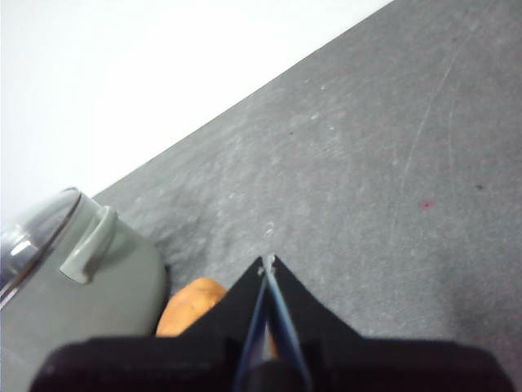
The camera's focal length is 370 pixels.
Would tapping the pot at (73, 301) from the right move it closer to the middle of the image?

no

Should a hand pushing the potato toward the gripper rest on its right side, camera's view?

no

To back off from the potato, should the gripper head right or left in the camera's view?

right

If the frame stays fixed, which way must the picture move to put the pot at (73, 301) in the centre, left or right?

right

